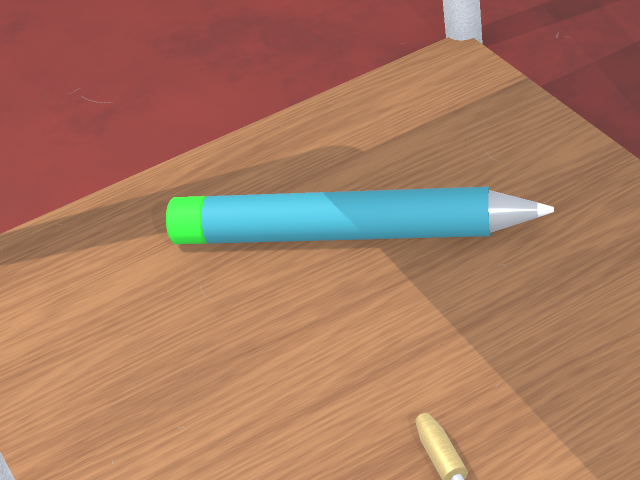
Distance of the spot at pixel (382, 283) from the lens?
41.5cm
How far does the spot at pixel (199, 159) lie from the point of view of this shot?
48.5cm
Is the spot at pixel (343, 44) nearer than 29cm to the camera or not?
nope
